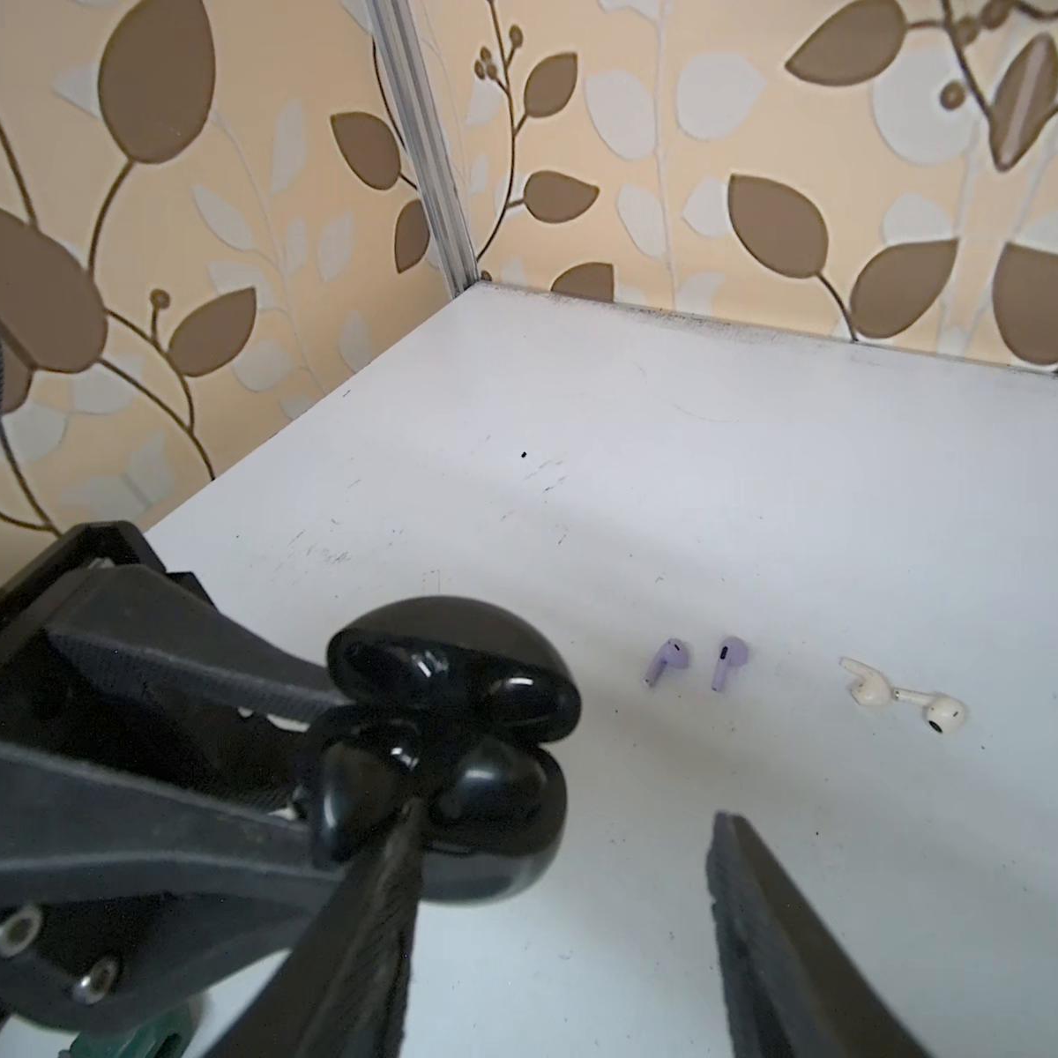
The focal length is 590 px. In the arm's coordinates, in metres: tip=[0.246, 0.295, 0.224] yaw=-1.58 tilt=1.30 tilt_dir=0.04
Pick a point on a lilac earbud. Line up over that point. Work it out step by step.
Lilac earbud: at (732, 655)
Going straight down, the gripper lands at: (561, 862)
Offset right in the picture ≈ 0.069 m
Offset up in the picture ≈ 0.166 m
Picture right, in the arm's axes = (cos(yaw), sin(yaw)) = (cos(-1.58), sin(-1.58)) = (-0.009, -1.000)
Picture up, in the arm's axes = (-sin(yaw), cos(yaw)) = (1.000, -0.009)
Move = offset right × picture right + offset up × picture up = 0.069 × (-0.009, -1.000) + 0.166 × (1.000, -0.009) = (0.165, -0.070) m
Target = tip + move = (0.246, 0.295) + (0.165, -0.070) = (0.411, 0.225) m
Distance to move = √(0.165² + (-0.070)²) = 0.179 m
Lined up already (within 0.02 m)? 0.179 ≥ 0.02, so no
